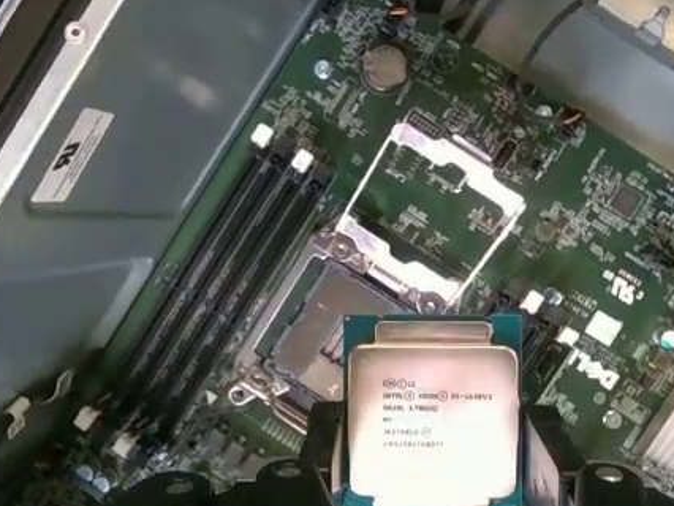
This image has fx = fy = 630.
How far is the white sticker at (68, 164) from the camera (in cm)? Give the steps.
Real size ≈ 3.0 cm
Endpoints: (47, 201), (99, 110)
Size in the image = √((99 - 47)² + (201 - 110)²) = 105 px
Depth = focal length × real size / size in the image = 630 × 3.0 / 105 = 18.0 cm
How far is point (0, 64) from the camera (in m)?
0.13
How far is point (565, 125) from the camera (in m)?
0.26
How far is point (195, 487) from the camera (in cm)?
10.4
